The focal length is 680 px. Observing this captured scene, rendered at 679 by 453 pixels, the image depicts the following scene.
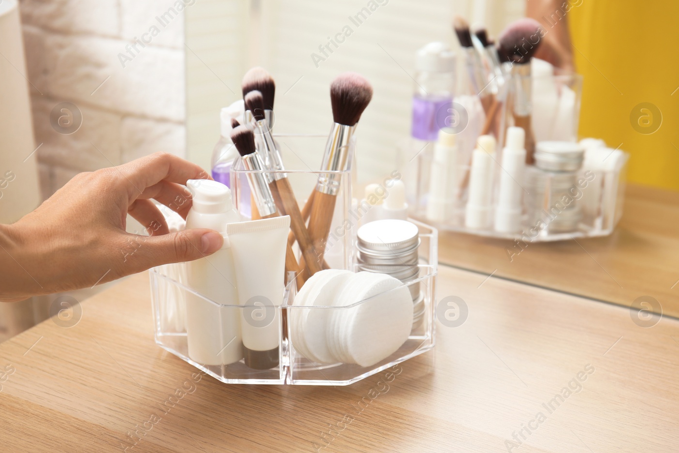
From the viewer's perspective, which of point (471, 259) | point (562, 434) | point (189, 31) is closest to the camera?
point (562, 434)

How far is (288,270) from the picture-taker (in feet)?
1.65

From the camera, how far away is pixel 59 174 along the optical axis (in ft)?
3.73

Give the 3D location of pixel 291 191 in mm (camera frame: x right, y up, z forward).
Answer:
(-35, 26, 502)

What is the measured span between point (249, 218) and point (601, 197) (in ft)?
1.36

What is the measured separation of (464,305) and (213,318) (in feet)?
0.81

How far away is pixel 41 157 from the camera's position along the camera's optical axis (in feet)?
3.76

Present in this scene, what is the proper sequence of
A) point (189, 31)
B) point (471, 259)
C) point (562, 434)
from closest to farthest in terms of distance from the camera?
point (562, 434)
point (471, 259)
point (189, 31)

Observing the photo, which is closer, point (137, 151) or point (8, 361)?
point (8, 361)

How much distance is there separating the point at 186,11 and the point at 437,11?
1.13 ft

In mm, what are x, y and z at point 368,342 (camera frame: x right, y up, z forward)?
(21, -82, 483)

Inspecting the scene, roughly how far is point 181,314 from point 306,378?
0.11 m

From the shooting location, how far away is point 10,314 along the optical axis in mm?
946

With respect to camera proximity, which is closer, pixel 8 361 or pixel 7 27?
pixel 8 361

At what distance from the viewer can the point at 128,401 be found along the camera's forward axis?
48 cm

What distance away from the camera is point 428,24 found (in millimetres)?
884

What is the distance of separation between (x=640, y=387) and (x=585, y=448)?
93mm

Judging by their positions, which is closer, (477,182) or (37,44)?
(477,182)

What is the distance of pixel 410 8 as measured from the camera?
0.90 m

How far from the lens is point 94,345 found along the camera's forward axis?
1.81ft

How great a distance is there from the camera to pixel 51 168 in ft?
3.74

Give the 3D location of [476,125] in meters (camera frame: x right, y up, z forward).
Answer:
(0.15, 0.11, 0.76)

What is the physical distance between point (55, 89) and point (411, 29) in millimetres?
571
